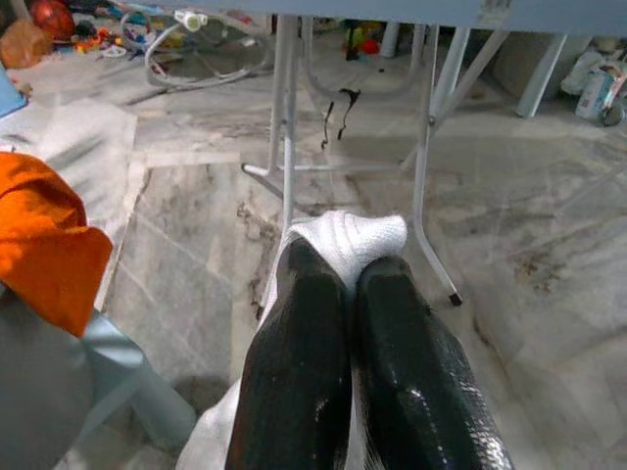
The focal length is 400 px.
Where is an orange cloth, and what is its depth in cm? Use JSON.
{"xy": [53, 257], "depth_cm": 32.8}
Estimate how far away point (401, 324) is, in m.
0.064
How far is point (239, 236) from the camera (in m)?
1.126
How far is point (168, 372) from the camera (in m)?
0.846
